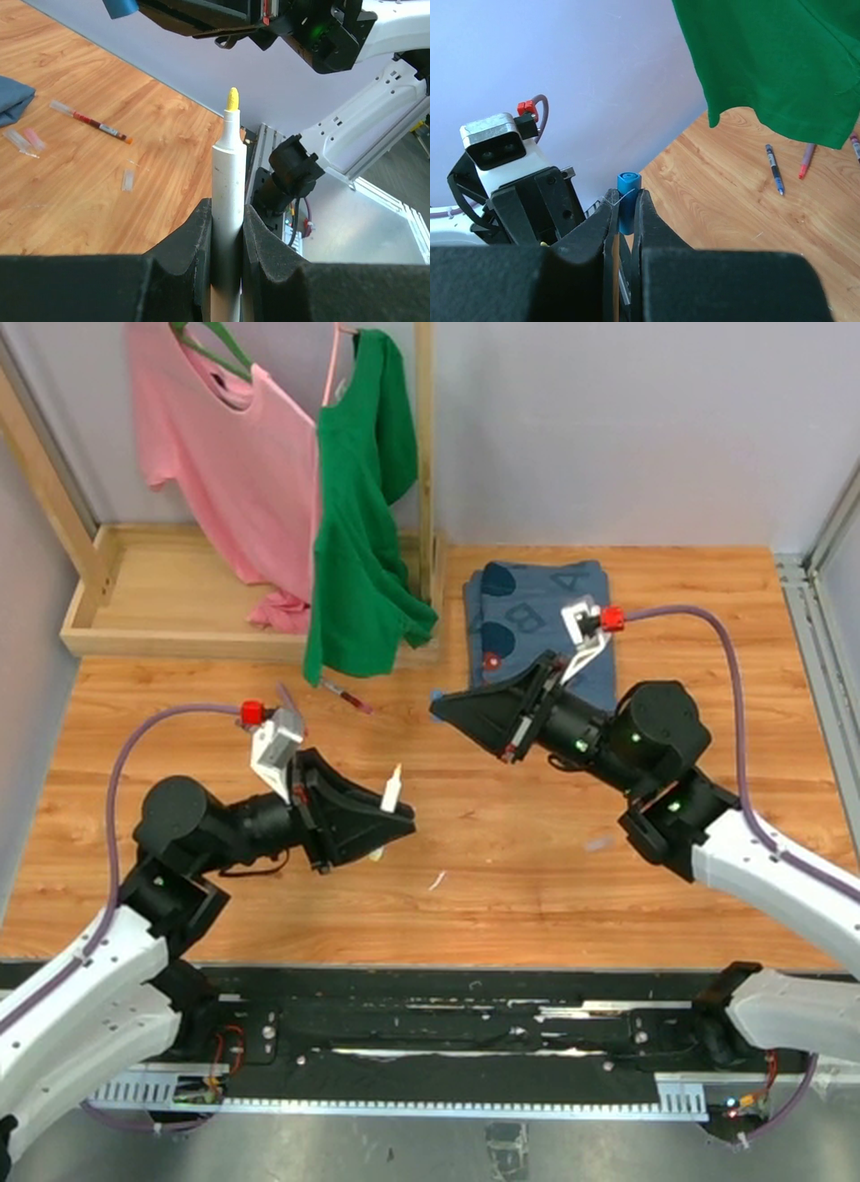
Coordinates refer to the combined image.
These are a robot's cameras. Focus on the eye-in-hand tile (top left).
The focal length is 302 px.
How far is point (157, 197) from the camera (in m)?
0.478
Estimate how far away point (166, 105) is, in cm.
67.2
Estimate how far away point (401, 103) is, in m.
0.443
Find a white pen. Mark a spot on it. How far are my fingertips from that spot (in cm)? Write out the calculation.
Where the fingertips would meet: at (227, 207), depth ~ 14.9 cm
White pen: at (228, 174), depth ~ 10.5 cm
Ahead = object depth - fingertip depth = 10.5 - 14.9 = -4.4 cm
Right of the fingertips ~ 0.0 cm
Down from the fingertips ~ -1.7 cm
Distance = sqrt(ahead**2 + right**2 + down**2) = sqrt((-4.4)**2 + 0.0**2 + (-1.7)**2) = 4.7 cm
